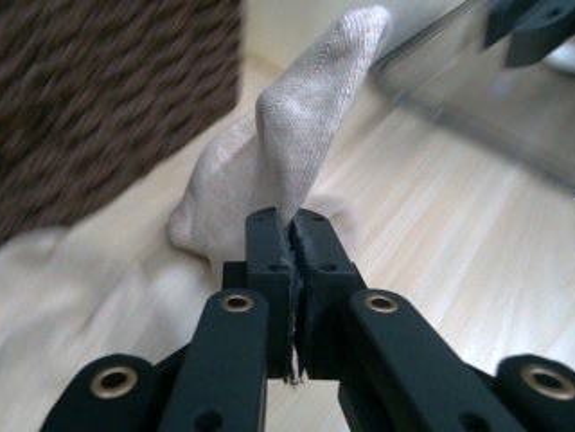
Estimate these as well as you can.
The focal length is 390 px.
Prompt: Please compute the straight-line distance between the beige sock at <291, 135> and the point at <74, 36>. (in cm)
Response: About 8.9 cm.

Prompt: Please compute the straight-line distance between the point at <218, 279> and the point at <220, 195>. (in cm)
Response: About 4.1 cm.

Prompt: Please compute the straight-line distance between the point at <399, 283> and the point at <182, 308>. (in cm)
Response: About 9.7 cm.

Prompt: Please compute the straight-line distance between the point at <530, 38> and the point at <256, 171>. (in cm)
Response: About 10.2 cm.

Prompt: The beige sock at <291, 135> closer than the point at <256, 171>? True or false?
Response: true

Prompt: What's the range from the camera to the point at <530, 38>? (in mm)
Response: It's roughly 138 mm from the lens.

